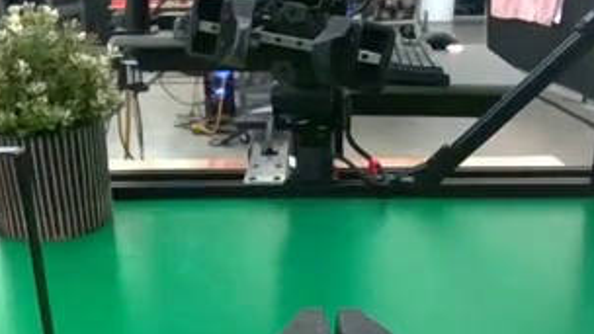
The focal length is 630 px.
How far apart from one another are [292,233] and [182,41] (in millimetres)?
641

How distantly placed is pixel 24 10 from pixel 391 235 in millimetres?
436

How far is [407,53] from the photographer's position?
1.295 m

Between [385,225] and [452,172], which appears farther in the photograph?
[452,172]

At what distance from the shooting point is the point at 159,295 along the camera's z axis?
54.4 cm

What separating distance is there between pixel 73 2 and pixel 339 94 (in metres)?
4.908

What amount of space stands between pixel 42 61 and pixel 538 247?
0.523 metres

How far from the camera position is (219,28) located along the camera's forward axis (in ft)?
1.938

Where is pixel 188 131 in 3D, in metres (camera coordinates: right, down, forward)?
(-0.716, -0.223, 4.174)

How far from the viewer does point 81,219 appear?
66.8cm

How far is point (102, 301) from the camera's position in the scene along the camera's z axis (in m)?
0.536

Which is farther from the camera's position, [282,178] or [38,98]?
[282,178]

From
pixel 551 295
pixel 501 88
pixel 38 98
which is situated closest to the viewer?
pixel 551 295

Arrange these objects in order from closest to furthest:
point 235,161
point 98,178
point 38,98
point 38,98, point 98,178, point 235,161

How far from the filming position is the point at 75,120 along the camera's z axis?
0.633m

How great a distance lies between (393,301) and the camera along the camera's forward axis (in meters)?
0.535

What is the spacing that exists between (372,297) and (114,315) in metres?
0.218

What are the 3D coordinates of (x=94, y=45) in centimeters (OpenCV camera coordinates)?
(-21.0, -12.4, 66.0)

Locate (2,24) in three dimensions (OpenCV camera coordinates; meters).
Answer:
(-0.287, -0.138, 0.618)

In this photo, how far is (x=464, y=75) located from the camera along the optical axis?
1253 mm

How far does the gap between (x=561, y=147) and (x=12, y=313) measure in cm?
362.4

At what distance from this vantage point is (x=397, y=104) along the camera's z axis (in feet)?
3.850

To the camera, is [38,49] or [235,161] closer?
[38,49]
